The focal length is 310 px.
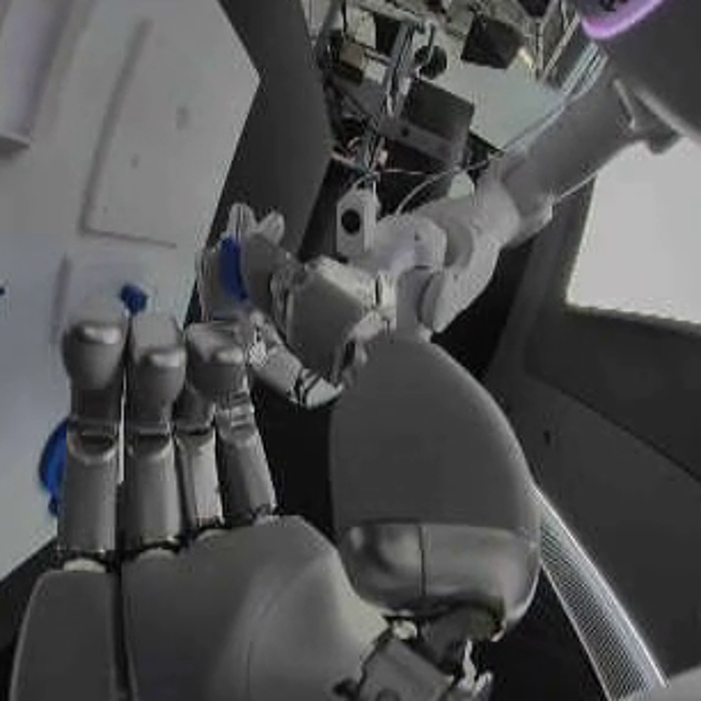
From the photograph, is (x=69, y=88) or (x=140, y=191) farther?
(x=140, y=191)

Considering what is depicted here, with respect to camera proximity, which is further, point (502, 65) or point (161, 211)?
point (502, 65)

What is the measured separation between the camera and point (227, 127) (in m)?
0.243

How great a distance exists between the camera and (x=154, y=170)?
0.171m

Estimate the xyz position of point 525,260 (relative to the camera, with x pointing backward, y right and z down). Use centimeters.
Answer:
(-329.3, 205.7, -80.2)

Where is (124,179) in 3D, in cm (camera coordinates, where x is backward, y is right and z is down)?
(-14.6, -13.7, -8.8)

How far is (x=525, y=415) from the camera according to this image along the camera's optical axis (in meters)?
2.906

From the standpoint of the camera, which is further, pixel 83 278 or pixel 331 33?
pixel 331 33

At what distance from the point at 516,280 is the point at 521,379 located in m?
0.918

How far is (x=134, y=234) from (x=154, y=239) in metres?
0.027

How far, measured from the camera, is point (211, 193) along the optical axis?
264mm

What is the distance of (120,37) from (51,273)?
0.391 ft

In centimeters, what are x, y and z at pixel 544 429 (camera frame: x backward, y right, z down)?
(-257.2, 179.8, 56.7)

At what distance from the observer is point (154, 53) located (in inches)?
4.91

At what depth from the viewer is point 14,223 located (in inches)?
3.34

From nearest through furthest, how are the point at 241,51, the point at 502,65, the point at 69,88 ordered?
the point at 69,88 < the point at 241,51 < the point at 502,65

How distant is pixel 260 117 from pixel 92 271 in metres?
0.241

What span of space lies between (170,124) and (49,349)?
0.495 ft

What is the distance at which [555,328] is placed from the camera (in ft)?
8.736

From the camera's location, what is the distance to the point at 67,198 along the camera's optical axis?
11.3 cm

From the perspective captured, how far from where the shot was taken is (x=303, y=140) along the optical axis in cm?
46.8

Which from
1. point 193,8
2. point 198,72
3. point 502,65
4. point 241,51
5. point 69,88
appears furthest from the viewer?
point 502,65

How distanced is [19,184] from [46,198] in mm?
19
